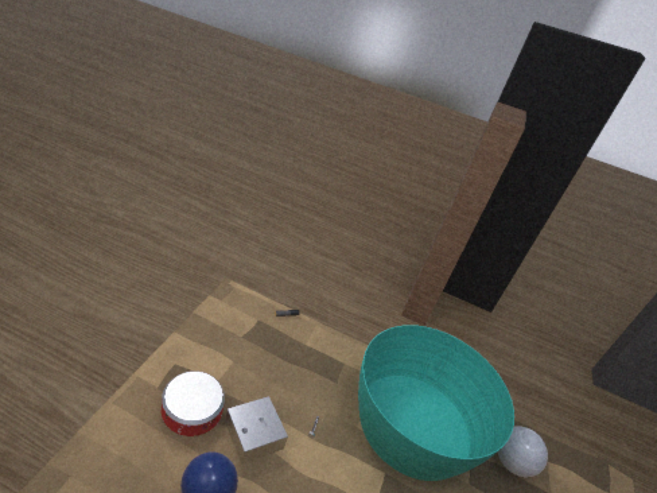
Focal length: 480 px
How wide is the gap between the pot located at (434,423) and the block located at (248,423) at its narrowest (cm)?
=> approx. 11.0 centimetres
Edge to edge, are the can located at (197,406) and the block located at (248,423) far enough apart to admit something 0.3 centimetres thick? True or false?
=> true
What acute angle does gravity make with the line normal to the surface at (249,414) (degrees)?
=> approx. 0 degrees
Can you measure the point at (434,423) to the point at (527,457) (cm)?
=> approx. 13.3 centimetres
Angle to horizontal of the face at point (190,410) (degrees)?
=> approx. 0 degrees
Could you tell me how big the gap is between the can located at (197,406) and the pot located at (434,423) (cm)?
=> approx. 19.0 centimetres
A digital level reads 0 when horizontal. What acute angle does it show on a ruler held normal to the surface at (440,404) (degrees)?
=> approx. 90 degrees
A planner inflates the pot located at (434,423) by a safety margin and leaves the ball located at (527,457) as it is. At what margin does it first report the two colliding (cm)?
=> approx. 1.9 centimetres
